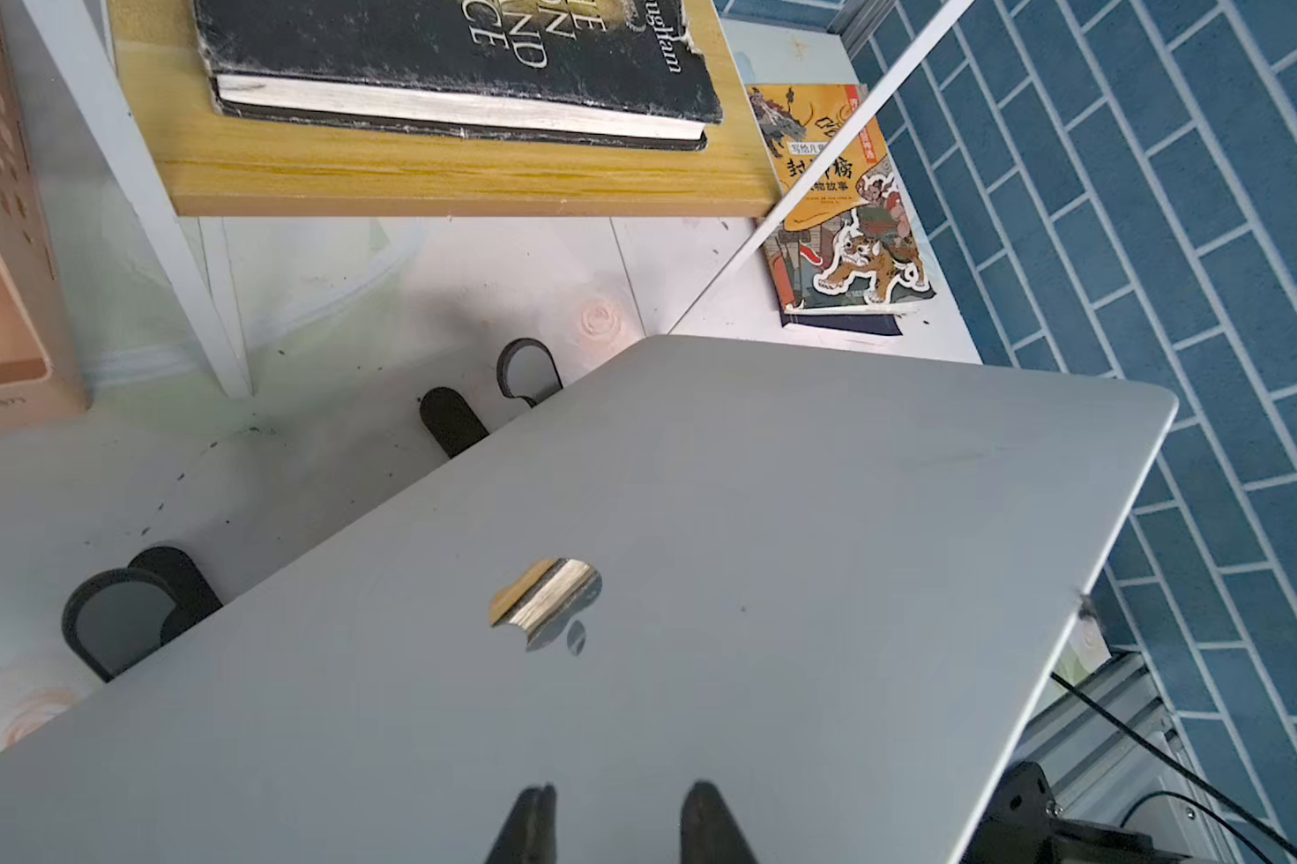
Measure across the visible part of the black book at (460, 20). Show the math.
True size ~ 21.3 cm
Opposite edges: (196, 20), (686, 20)
Apparent size = 686 - 196 = 490 px
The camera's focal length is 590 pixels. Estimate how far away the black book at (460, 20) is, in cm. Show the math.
Distance = focal length * true size / apparent size = 590 * 21.3 / 490 = 25.6 cm
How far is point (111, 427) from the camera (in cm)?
31.0
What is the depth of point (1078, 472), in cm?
15.9
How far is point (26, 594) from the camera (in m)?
0.279
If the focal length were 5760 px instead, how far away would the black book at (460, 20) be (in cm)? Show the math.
Distance = focal length * true size / apparent size = 5760 * 21.3 / 490 = 250.4 cm
